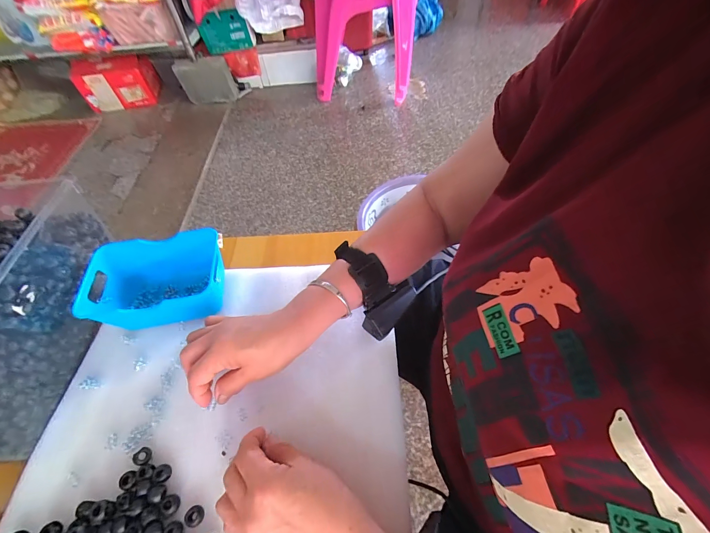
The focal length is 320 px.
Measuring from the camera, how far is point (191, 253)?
424mm

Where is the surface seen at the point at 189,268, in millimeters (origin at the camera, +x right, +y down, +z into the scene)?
(-228, 2, 434)

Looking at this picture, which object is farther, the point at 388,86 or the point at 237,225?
the point at 388,86

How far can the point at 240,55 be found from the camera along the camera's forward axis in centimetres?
179.8

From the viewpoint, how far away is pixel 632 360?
13.8 cm

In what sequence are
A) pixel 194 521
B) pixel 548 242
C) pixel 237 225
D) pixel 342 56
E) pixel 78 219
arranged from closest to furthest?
1. pixel 548 242
2. pixel 194 521
3. pixel 78 219
4. pixel 237 225
5. pixel 342 56

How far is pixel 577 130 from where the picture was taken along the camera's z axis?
0.174 meters

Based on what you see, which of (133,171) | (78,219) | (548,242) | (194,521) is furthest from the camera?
(133,171)

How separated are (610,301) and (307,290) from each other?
10.27 inches

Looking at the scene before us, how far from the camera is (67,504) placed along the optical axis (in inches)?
11.52

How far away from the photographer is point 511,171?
0.710ft

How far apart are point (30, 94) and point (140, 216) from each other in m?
1.447

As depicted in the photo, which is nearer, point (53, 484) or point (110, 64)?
point (53, 484)

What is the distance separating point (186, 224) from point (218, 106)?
1.028m

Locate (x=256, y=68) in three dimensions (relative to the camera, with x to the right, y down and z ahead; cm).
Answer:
(-58.8, -118.4, 188.3)

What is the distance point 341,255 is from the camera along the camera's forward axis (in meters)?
0.359

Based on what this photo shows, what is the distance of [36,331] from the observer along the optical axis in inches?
13.14

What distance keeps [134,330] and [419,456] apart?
2.140 ft

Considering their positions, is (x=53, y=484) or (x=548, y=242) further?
(x=53, y=484)

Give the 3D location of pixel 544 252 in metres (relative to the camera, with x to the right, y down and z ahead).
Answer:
(0.107, -0.008, 0.178)

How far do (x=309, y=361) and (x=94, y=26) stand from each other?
213.3 cm

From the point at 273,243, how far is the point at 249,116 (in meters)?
1.537

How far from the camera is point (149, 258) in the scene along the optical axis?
41.6 cm
